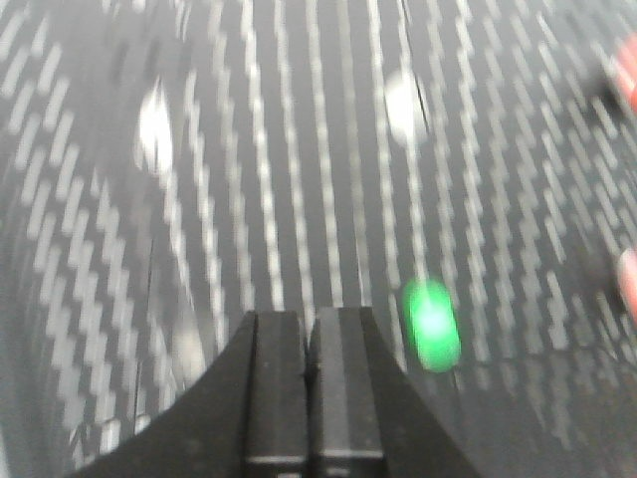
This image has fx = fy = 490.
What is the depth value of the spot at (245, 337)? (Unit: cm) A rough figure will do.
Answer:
10 cm.
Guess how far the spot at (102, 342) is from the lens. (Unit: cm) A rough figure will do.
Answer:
25 cm.
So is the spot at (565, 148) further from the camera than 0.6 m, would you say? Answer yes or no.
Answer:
No.
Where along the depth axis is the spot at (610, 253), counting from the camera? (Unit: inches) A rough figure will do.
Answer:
11 in.
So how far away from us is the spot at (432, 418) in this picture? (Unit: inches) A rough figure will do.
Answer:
3 in.
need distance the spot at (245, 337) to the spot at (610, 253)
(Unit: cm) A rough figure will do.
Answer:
25 cm.
